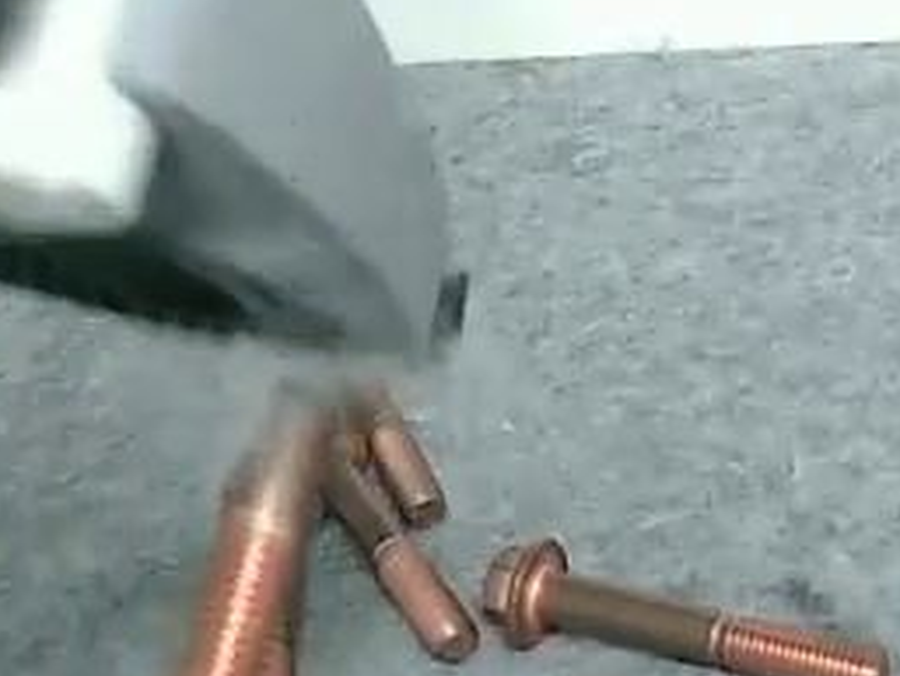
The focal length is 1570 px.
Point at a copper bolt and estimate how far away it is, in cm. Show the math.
Location: (537, 597)
Edge pixels: (484, 587), (885, 649)
Span in pixels = √((885 − 484)² + (649 − 587)²) = 406 px
Physical span ≈ 7.3 cm
Distance from the camera = focal length × physical span ÷ span in pixels = 1570 × 7.3 ÷ 406 = 28.2 cm
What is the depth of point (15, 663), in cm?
31.8
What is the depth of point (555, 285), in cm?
39.1
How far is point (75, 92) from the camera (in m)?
0.10
